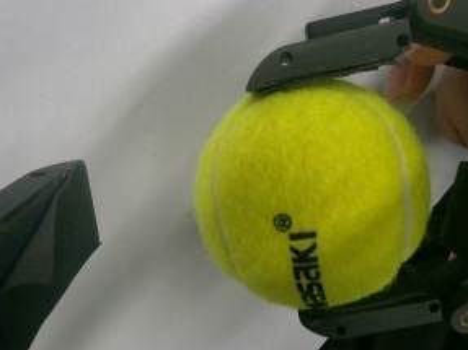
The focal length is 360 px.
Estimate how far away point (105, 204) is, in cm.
14.2
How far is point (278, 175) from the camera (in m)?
0.09
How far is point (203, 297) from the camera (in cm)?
16.3
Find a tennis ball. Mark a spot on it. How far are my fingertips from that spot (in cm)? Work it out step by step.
Where the fingertips would meet: at (270, 180), depth ≈ 10.8 cm
Tennis ball: at (313, 192), depth ≈ 8.5 cm
Forward = object depth - fingertip depth = 8.5 - 10.8 = -2.3 cm
Right of the fingertips ≈ 0.9 cm
Down from the fingertips ≈ 0.4 cm
Total distance = √(forward² + right² + down²) = √((-2.3)² + 0.9² + 0.4²) = 2.5 cm
